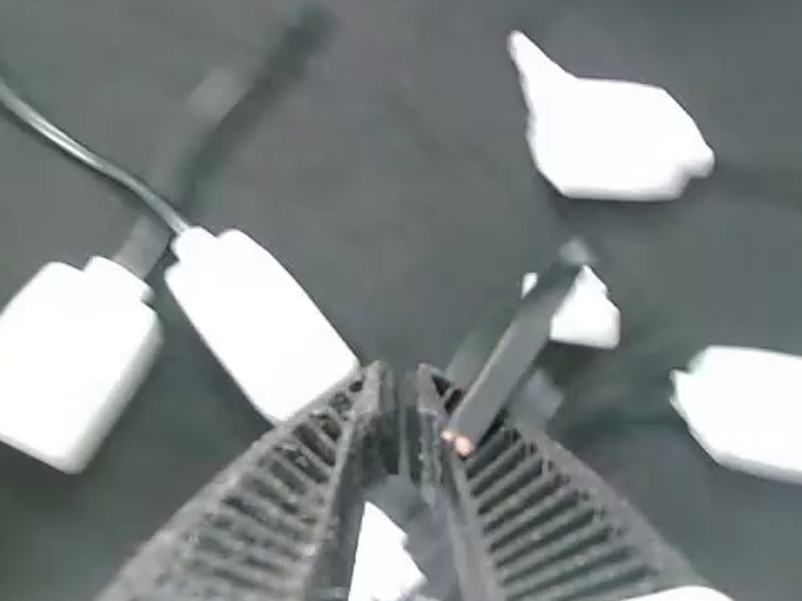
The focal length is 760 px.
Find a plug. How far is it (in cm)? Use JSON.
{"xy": [53, 374], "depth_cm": 21.0}
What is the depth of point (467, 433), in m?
0.11
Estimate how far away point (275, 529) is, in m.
0.09
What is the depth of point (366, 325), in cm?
25.0
